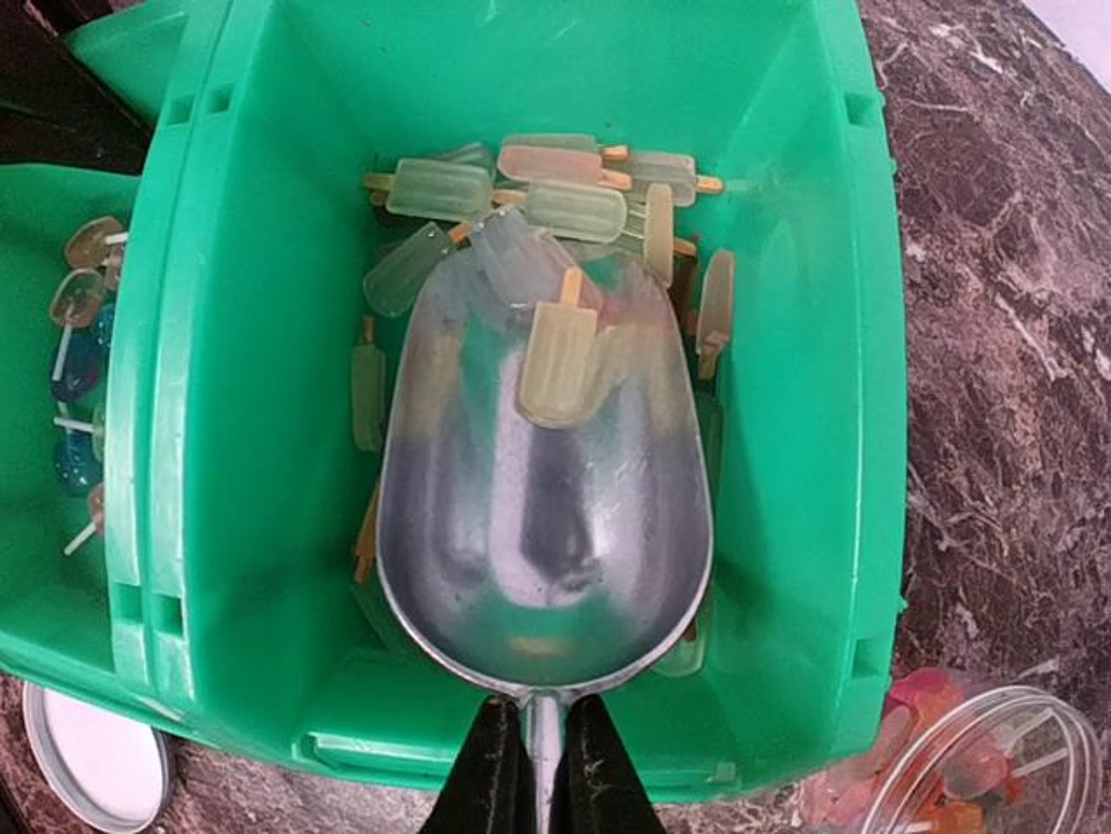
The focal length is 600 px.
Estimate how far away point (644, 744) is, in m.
0.116
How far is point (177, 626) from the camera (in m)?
0.082
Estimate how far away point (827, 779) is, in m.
0.149
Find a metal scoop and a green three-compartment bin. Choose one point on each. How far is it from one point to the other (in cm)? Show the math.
Metal scoop: at (545, 551), depth ≈ 10.2 cm
Green three-compartment bin: at (236, 638), depth ≈ 9.5 cm
Difference in the image plane ≈ 6.0 cm
Depth difference = 10.2 − 9.5 = 0.7 cm
Distance = √(difference in the image plane² + depth difference²) = √(6.0² + 0.7²) = 6.0 cm
